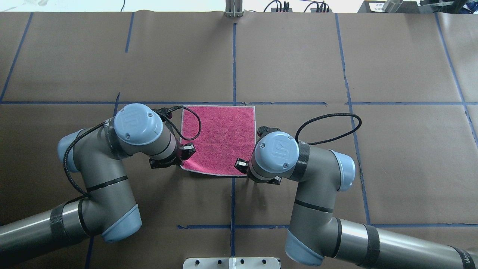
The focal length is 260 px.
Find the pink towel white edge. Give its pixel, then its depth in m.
(228, 133), 0.853 m
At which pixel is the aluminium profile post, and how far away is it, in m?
(233, 8), 0.992 m
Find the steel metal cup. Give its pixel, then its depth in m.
(390, 6), 1.077 m
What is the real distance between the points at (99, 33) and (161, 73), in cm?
30.9
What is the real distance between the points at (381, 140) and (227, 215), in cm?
55.1
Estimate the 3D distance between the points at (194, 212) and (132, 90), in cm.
46.7
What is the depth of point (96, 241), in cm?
73.5
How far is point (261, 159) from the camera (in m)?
0.48
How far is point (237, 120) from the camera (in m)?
0.87
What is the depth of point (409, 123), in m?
0.87
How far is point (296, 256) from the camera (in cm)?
48.4
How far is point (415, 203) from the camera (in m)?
0.79
